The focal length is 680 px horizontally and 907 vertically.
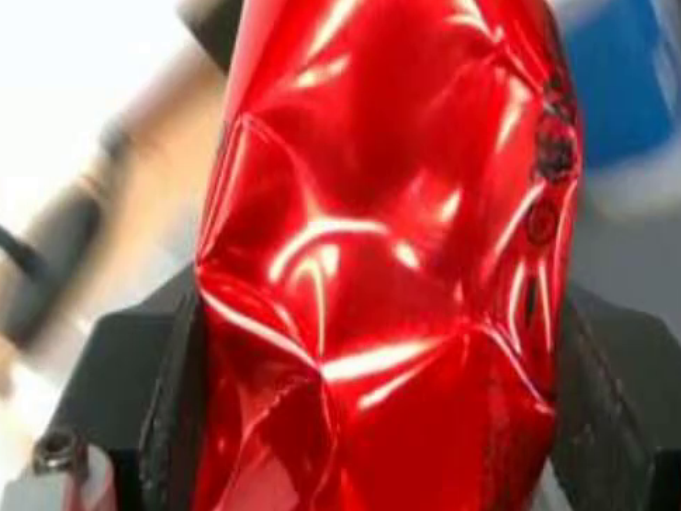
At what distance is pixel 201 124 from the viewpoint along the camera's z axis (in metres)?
0.649

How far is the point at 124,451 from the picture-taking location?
83 millimetres

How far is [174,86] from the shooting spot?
73.2 centimetres

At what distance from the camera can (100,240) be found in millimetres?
672

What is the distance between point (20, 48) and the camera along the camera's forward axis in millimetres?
758

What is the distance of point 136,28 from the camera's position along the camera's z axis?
2.308 ft

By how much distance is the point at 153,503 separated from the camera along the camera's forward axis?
0.287 feet
